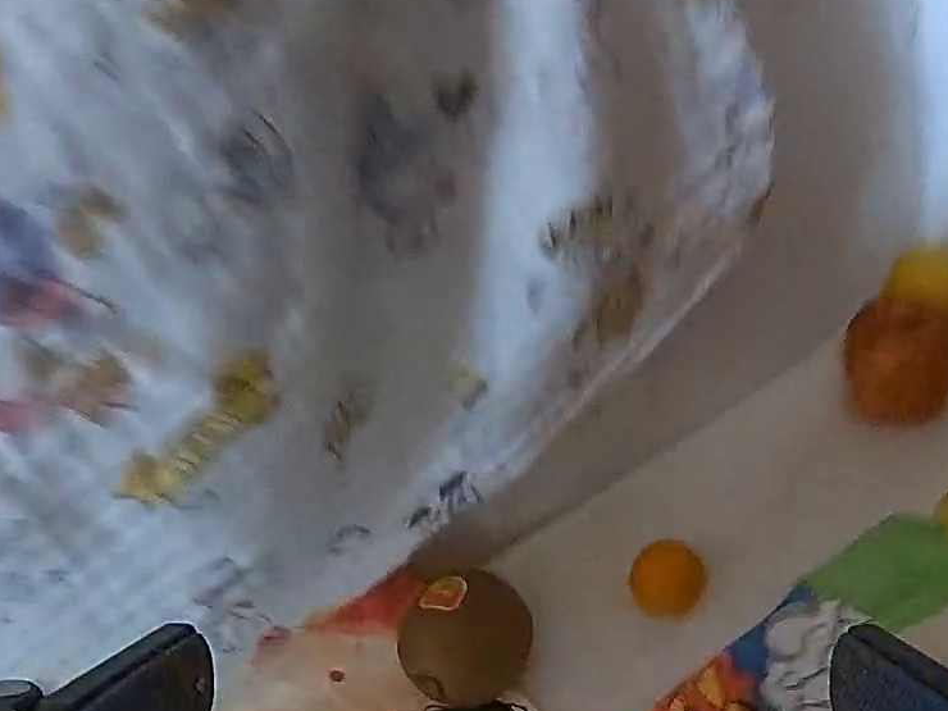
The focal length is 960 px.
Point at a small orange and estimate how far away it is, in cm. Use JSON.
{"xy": [670, 574], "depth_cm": 41.5}
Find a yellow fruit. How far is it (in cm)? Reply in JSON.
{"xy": [933, 279], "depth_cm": 48.1}
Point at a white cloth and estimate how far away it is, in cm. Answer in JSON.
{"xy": [108, 95], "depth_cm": 26.1}
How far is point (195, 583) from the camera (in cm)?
35.5
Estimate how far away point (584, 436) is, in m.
0.48
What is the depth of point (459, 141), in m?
0.36
